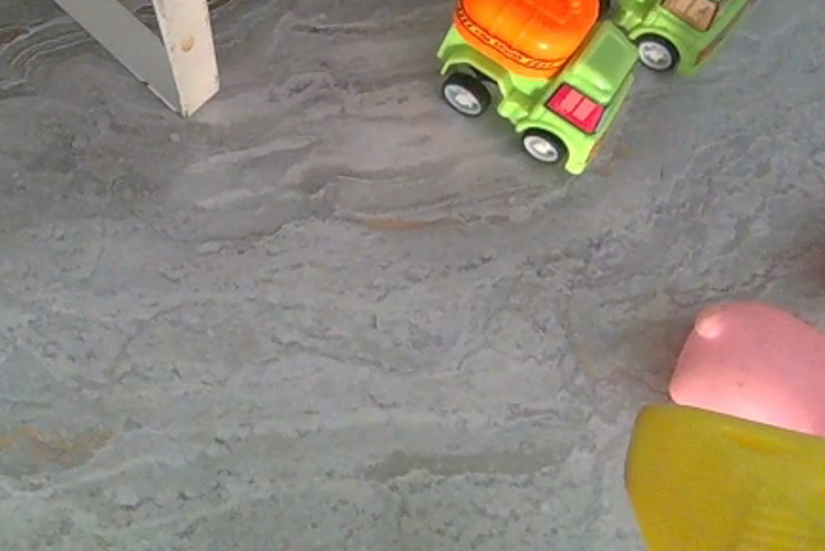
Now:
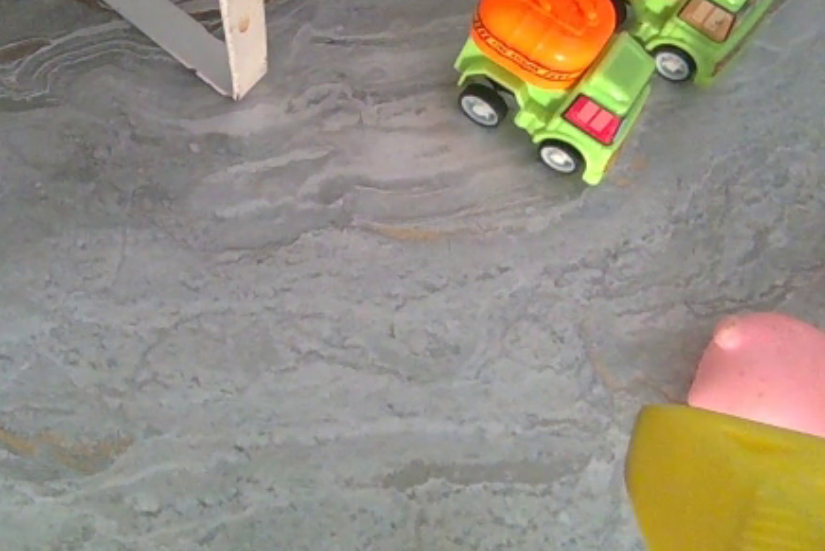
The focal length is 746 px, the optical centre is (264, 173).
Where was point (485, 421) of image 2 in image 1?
[467, 411]
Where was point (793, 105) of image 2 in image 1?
[775, 94]
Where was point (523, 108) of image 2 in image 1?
[506, 98]
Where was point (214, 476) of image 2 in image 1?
[194, 468]
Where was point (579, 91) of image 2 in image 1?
[563, 80]
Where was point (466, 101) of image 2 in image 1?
[449, 90]
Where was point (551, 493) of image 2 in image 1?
[533, 483]
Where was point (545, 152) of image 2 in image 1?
[529, 141]
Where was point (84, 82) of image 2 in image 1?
[62, 71]
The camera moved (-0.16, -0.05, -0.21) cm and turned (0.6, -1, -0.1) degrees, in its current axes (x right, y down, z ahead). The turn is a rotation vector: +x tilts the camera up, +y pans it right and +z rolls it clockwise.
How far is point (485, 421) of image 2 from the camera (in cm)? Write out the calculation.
Same point in image 1: (467, 411)
Lens distortion: small
Without the rotation = (467, 411) rotated by (-0.6, 1, 0.1) degrees = (481, 421)
Shift in x = 481 - 485 = -4 px, too small to triangulate
Depth by eye ≈ 17.1 cm
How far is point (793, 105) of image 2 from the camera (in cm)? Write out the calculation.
Same point in image 1: (775, 94)
Lens distortion: small
Without the rotation = (775, 94) rotated by (-0.6, 1, 0.1) degrees = (794, 102)
Shift in y = 102 - 105 = -3 px, too small to triangulate
Depth by eye ≈ 20.0 cm
